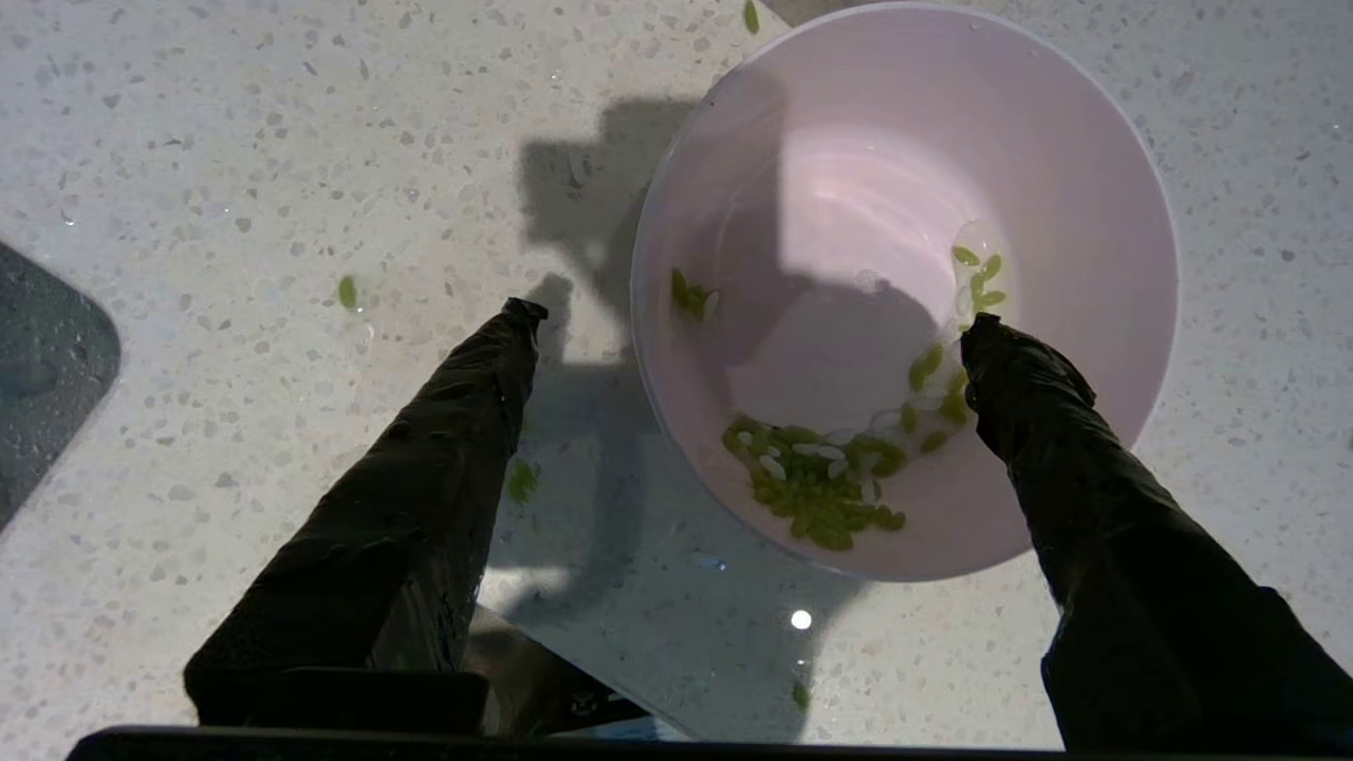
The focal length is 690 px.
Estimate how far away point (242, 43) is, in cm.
17.0
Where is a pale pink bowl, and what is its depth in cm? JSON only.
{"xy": [899, 160], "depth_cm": 19.0}
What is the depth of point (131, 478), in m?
0.170
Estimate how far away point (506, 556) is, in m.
0.187
